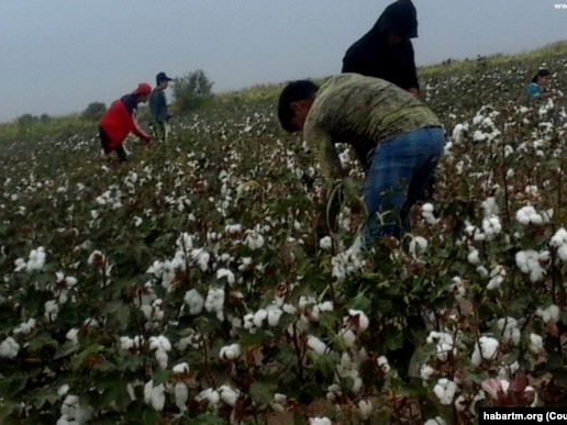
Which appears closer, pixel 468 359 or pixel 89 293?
pixel 468 359

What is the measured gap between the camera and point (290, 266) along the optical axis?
107 inches

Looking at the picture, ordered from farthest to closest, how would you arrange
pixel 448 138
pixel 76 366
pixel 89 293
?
pixel 448 138, pixel 89 293, pixel 76 366

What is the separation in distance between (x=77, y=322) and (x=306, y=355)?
83cm

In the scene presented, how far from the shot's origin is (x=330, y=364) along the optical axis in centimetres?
209

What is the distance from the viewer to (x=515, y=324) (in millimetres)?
2226

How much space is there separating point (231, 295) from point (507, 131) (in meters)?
3.00

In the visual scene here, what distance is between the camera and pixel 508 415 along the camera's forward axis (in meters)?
1.76

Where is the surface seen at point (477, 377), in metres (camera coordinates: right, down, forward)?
(0.39, 0.33, 1.86)

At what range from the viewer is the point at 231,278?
253 centimetres

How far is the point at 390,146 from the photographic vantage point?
3.59 meters

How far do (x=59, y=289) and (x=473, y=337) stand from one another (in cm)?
124

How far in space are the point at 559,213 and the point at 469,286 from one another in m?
0.29

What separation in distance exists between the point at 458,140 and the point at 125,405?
299 cm

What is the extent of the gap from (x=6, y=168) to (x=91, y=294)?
10674 millimetres

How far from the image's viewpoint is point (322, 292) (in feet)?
7.66

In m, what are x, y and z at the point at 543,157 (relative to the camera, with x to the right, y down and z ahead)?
(1.34, -0.28, 4.86)

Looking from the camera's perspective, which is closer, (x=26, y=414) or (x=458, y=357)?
(x=458, y=357)

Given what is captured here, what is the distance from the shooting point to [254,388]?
2169mm

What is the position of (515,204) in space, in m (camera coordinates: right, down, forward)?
(0.85, -0.03, 3.44)

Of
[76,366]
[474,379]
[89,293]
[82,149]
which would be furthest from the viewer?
[82,149]

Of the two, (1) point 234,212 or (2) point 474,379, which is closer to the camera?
(2) point 474,379

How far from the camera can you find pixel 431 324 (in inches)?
99.7
